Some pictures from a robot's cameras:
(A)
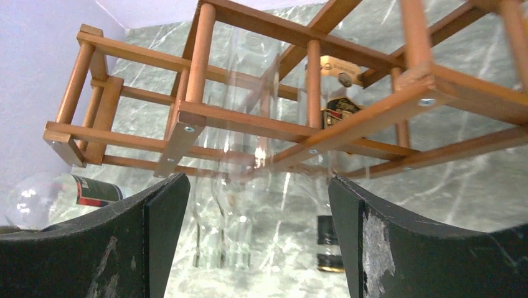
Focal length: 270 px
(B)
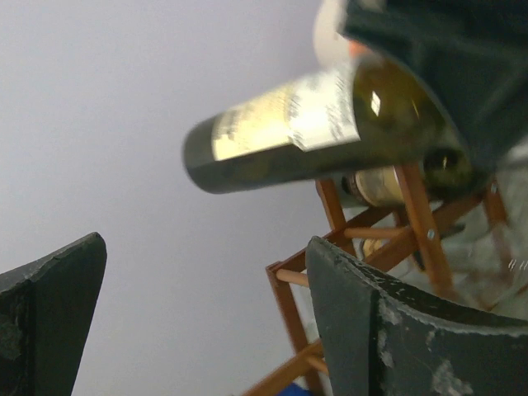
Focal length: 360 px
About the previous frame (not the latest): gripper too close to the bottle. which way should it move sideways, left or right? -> Right
